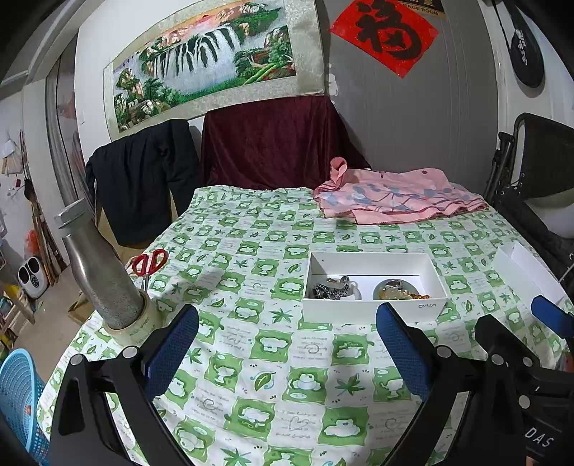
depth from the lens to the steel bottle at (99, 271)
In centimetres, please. About 19.0 cm from the camera.
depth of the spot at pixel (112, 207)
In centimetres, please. About 70.7 cm from the camera.
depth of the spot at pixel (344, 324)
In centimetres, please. About 26.2 cm from the camera.
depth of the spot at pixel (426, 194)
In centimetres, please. About 54.4 cm from the camera.
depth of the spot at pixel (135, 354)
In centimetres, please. About 6.1 cm from the camera.
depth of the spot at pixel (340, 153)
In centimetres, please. About 67.6 cm from the camera.
